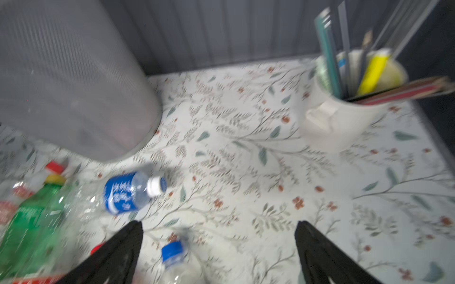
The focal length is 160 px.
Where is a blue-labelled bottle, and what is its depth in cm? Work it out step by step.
Location: (123, 194)
Endpoints: (114, 176), (120, 213)
Size in the image = sqrt((120 - 114)**2 + (213 - 176)**2) = 37 px
Physical size ~ 5.8 cm
Depth = focal length * physical size / size in the image = 160 * 5.8 / 37 = 25.1 cm
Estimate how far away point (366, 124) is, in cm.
21.0
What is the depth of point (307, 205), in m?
0.244
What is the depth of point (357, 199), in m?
0.235
